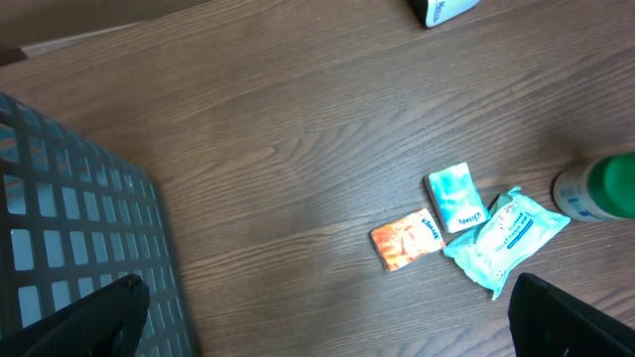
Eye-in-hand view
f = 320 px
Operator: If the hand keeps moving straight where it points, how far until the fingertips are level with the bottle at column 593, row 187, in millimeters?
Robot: 221 mm
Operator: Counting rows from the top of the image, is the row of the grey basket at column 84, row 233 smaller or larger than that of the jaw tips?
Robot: smaller
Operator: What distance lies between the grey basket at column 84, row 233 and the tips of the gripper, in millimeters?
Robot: 243 mm
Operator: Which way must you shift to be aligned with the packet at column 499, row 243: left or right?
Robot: right
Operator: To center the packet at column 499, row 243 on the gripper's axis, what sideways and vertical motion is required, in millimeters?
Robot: 207 mm to the right and 155 mm down
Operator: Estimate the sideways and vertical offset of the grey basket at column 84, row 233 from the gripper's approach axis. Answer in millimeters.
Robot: 185 mm to the left and 78 mm down
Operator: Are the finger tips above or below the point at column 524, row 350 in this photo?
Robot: above
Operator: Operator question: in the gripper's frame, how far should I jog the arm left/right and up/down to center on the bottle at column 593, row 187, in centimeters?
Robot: 28.3 cm to the right and 8.0 cm down
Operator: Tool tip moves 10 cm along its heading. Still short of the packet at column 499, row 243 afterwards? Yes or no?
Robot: yes
